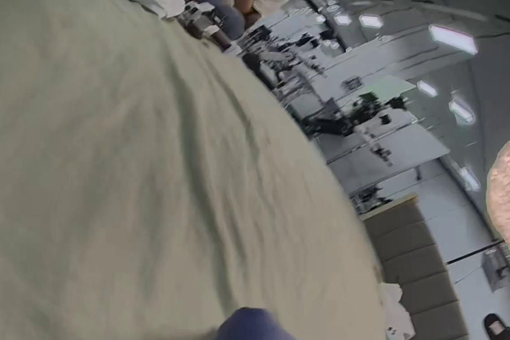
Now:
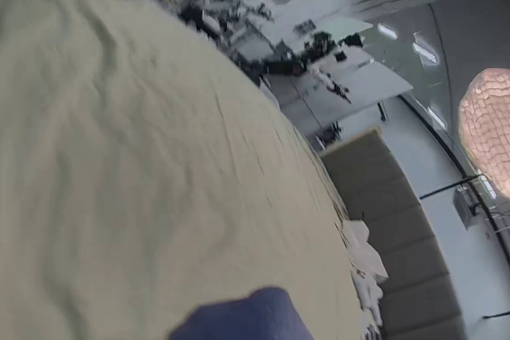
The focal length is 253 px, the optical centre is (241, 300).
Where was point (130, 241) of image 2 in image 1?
[295, 287]
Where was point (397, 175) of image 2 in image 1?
[430, 243]
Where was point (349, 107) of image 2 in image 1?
[389, 170]
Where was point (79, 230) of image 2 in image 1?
[278, 276]
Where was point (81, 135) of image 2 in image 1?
[266, 212]
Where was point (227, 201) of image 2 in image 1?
[323, 267]
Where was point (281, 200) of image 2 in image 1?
[345, 265]
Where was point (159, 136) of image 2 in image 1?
[293, 217]
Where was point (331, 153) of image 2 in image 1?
[372, 217]
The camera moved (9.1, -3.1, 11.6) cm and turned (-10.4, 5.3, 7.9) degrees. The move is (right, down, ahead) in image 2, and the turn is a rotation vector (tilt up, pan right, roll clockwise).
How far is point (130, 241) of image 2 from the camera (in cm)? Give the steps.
In image 1: (295, 287)
Lens distortion: too large to triangulate
Depth by eye: about 13.7 cm
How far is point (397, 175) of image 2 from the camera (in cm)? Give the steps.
In image 1: (430, 243)
Lens distortion: too large to triangulate
Depth by eye: about 90.9 cm
